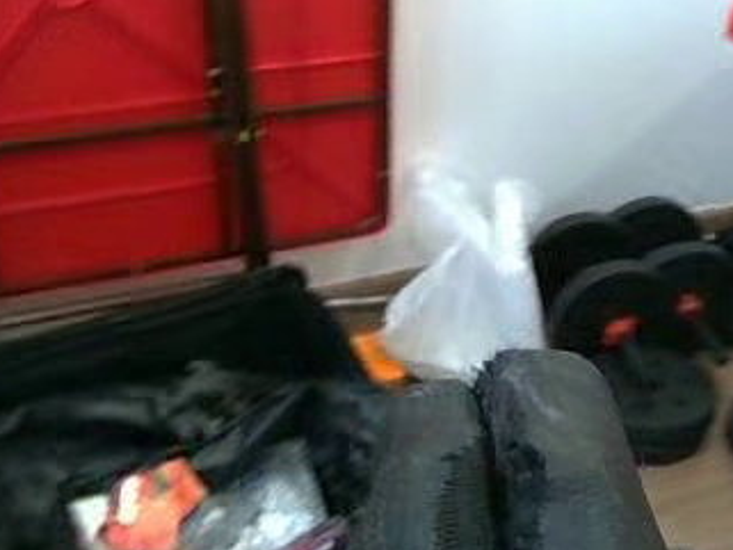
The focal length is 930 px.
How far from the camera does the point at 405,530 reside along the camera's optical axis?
75 millimetres

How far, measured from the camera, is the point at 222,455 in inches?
40.10

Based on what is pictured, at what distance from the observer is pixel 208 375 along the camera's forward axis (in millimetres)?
1041

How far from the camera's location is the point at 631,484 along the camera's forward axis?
0.08 m

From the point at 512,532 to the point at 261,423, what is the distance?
97.3cm

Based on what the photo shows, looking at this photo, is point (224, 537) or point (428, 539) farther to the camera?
point (224, 537)

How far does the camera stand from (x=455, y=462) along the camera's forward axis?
0.08 meters

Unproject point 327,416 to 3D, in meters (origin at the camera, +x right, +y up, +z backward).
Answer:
(-0.040, -0.156, -1.030)

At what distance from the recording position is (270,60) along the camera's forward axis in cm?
126.2

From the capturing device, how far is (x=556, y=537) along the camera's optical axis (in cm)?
7.1

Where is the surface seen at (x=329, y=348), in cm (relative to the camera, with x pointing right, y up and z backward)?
(-3.9, -8.5, -108.8)

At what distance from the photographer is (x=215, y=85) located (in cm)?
123.4

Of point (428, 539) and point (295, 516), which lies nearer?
point (428, 539)

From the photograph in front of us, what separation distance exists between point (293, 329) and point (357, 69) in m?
0.41

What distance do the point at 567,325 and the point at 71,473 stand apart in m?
0.71

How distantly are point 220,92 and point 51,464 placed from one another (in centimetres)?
51.3

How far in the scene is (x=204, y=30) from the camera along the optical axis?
120.7 centimetres

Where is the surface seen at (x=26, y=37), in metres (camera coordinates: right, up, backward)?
(-0.409, 0.288, -1.142)

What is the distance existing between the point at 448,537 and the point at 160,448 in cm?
100.3

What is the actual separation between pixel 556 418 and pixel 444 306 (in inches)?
50.81
